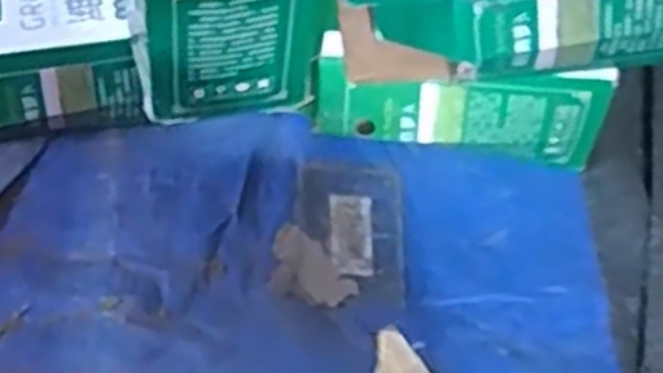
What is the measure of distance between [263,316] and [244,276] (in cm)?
4.5

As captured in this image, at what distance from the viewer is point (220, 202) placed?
96.5 cm

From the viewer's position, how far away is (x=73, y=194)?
940 millimetres

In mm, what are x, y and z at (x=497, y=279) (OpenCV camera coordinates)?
(143, 80, 951)

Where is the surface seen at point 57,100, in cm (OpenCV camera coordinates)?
(-25.3, -7.9, 91.3)

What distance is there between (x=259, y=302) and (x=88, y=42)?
0.279m

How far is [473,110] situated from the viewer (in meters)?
0.949

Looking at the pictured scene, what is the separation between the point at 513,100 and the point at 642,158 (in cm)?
15.1

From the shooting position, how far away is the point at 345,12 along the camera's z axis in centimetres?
95.1

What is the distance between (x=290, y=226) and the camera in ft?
3.128

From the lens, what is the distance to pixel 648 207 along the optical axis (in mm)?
979

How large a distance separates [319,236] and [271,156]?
102 mm

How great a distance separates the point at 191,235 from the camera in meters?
0.938

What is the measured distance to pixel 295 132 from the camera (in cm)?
102.1

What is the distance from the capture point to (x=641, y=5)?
845 mm

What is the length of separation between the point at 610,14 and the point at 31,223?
1.737ft

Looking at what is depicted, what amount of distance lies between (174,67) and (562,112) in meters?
0.366

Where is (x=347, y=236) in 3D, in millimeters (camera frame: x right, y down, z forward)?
(12, 45, 965)
